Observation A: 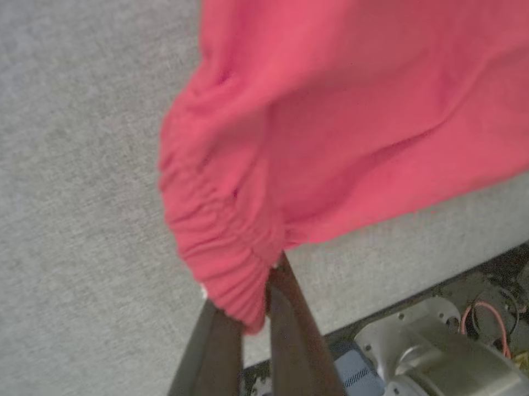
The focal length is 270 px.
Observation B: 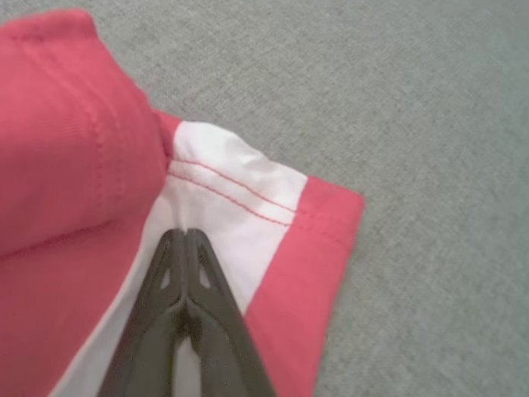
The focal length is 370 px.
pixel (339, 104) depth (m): 0.15
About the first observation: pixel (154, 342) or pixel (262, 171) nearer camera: pixel (262, 171)
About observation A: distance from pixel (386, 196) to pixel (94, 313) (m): 0.12
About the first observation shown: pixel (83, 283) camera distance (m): 0.10
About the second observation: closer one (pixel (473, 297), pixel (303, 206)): pixel (303, 206)
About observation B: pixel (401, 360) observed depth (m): 0.11
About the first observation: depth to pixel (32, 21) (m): 0.08
